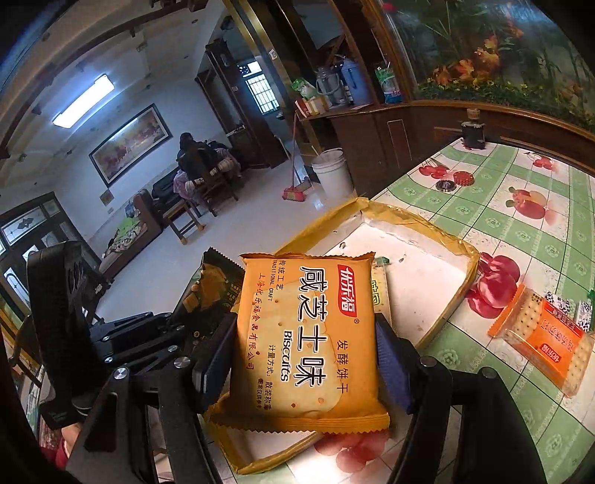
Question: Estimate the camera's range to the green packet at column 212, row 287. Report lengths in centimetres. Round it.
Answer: Looks like 18 cm.

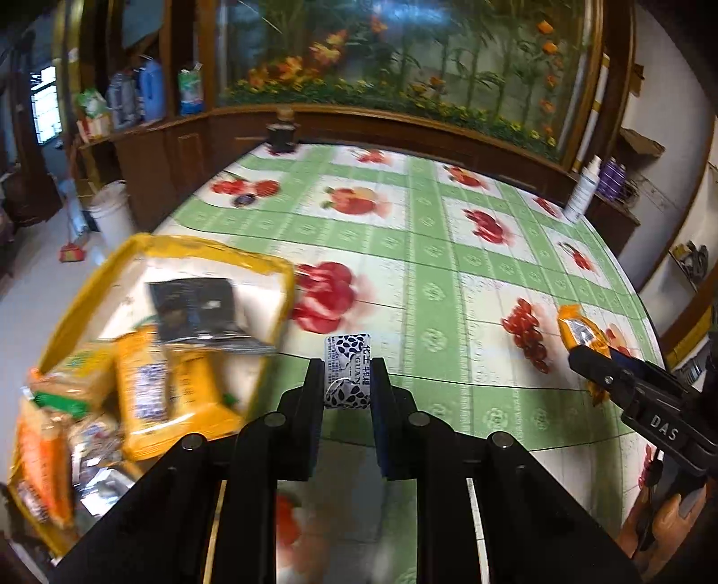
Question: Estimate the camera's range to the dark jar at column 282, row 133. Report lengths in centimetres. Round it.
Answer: Looks like 46 cm.

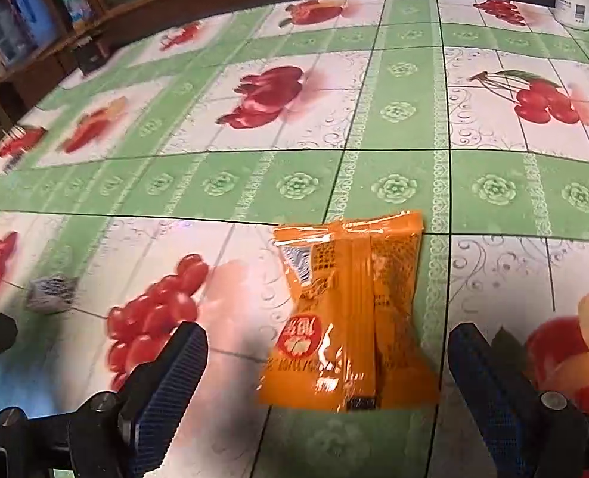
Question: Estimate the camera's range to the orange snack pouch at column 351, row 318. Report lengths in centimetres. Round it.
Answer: Looks like 12 cm.

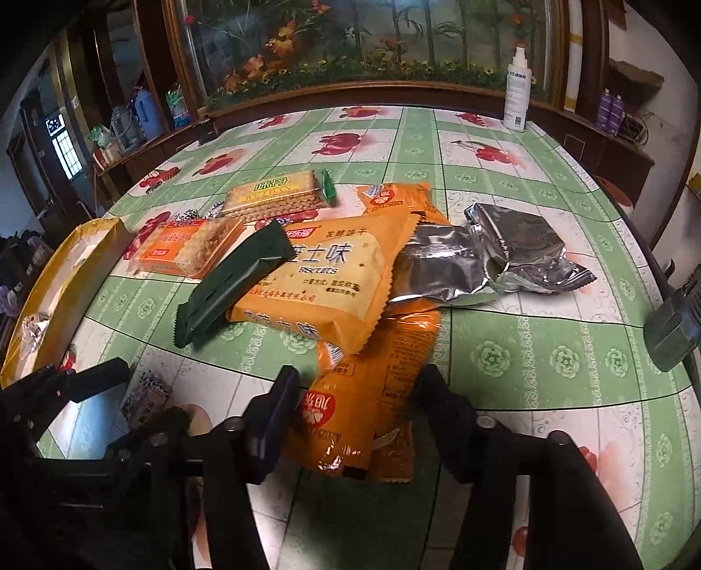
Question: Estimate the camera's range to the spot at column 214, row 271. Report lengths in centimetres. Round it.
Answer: Looks like 15 cm.

